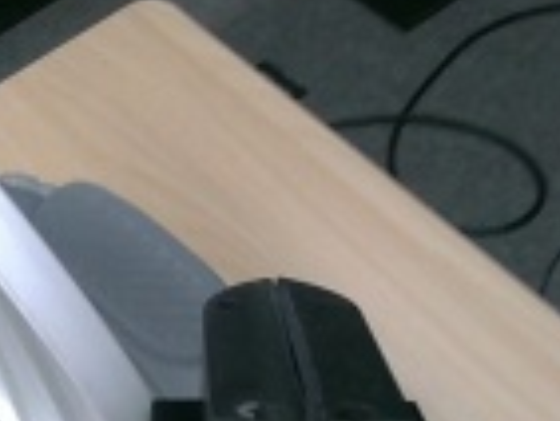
What's the depth to the surface at (240, 343)? Answer in a sentence. The camera is 10cm from the surface at (240, 343).
What's the depth to the surface at (411, 180)? Answer in a sentence. The camera is 136cm from the surface at (411, 180).
What's the depth to the surface at (359, 280)? Answer in a sentence. The camera is 49cm from the surface at (359, 280).
What's the depth to the surface at (256, 57)? Answer in a sentence. The camera is 155cm from the surface at (256, 57).
What's the depth to the surface at (319, 29)? Answer in a sentence. The camera is 157cm from the surface at (319, 29).
